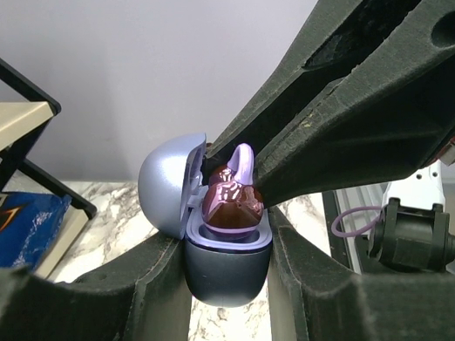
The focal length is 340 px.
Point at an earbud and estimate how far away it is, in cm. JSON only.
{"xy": [233, 204], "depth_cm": 9.5}
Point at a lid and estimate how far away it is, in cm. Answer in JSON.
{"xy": [169, 178], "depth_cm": 9.5}
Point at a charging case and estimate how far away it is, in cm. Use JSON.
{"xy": [225, 271], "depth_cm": 9.6}
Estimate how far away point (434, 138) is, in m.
0.116
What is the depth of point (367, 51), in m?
0.115
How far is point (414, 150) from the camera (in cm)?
12.3
